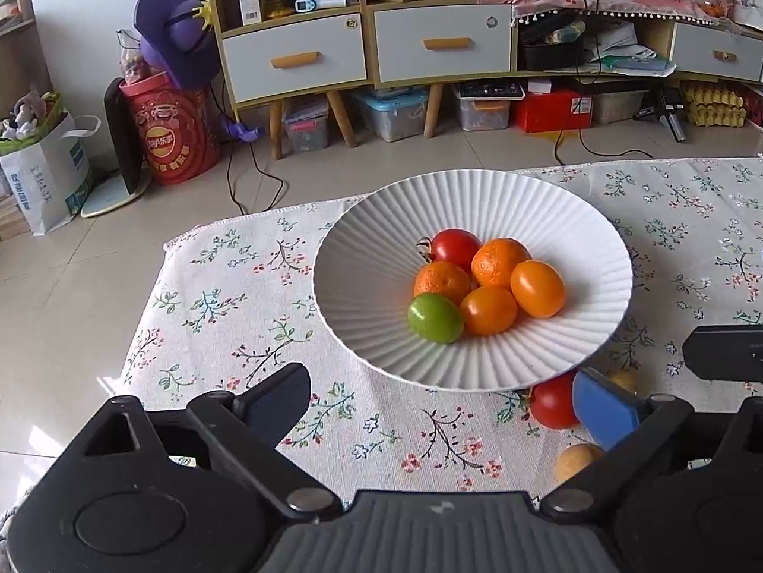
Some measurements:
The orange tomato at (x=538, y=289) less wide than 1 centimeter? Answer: nope
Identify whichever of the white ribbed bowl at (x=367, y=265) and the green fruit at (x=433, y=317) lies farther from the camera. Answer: white ribbed bowl
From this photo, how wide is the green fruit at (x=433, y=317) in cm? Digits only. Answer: 3.4
